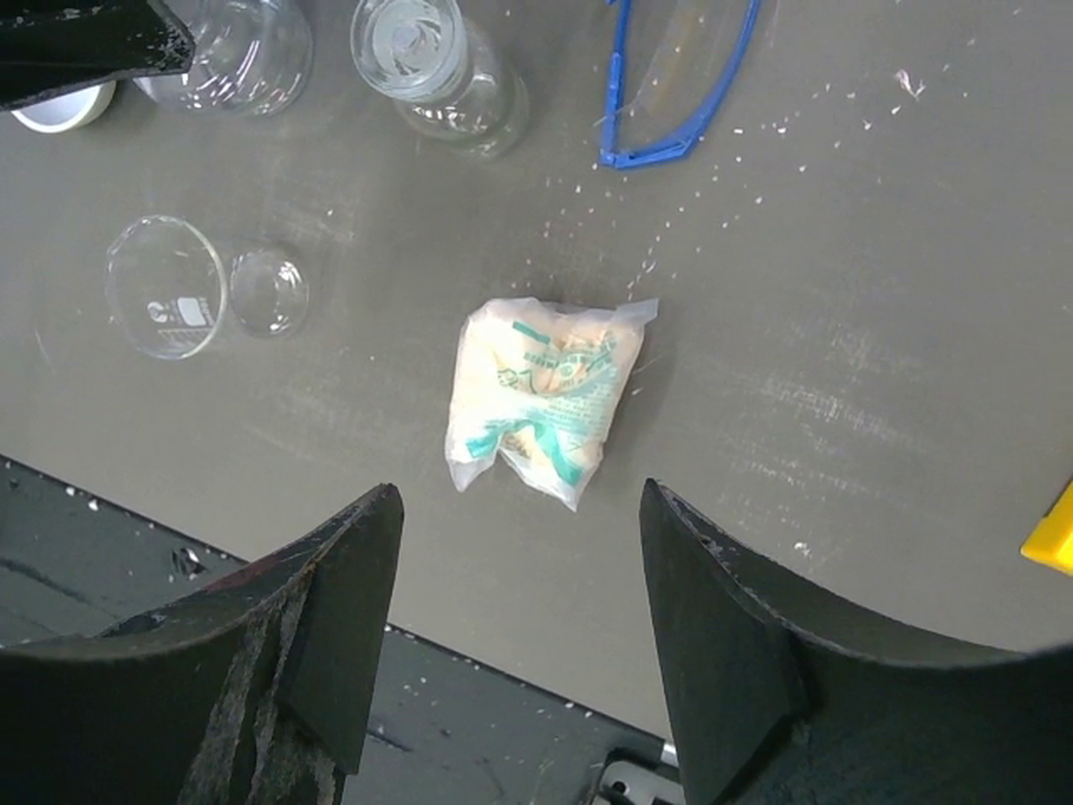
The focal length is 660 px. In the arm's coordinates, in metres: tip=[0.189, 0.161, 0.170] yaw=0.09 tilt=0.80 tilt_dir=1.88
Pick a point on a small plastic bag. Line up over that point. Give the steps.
Small plastic bag: at (540, 398)
Going straight down, the gripper lands at: (588, 430)
Error right in the picture ≈ -0.020 m
Error up in the picture ≈ 0.013 m
Picture right, in the arm's axes = (cos(yaw), sin(yaw)) = (cos(0.09), sin(0.09)) = (0.996, 0.090)
Picture up, in the arm's axes = (-sin(yaw), cos(yaw)) = (-0.090, 0.996)
Move = error right × picture right + error up × picture up = -0.020 × (0.996, 0.090) + 0.013 × (-0.090, 0.996) = (-0.021, 0.011) m
Goal = tip + move = (0.189, 0.161) + (-0.021, 0.011) = (0.168, 0.172) m
Distance to move = √((-0.021)² + 0.011²) = 0.024 m
Lined up to begin with (within 0.02 m)? 0.024 ≥ 0.02, so no
